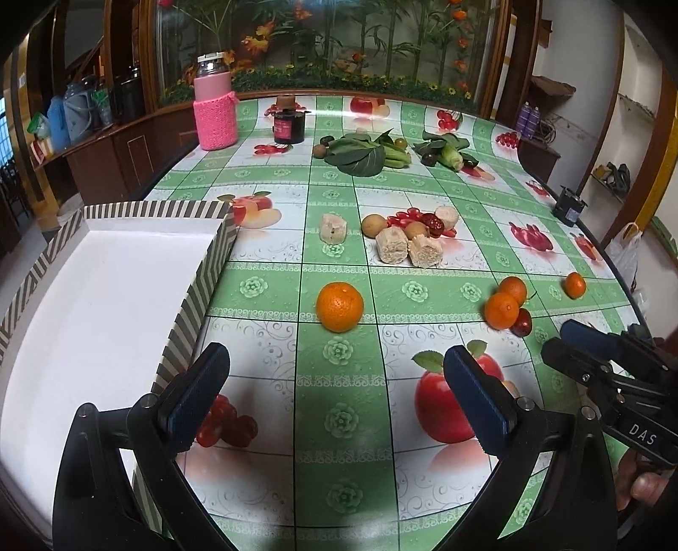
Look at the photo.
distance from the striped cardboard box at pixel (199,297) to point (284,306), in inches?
The distance is about 2.5 in.

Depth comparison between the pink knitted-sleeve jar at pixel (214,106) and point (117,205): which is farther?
The pink knitted-sleeve jar at pixel (214,106) is more distant.

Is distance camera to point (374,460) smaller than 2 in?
No.

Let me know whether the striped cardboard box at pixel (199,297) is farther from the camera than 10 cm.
Yes.

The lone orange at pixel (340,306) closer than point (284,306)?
Yes.

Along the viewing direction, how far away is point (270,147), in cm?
I'd estimate 41.0 cm.

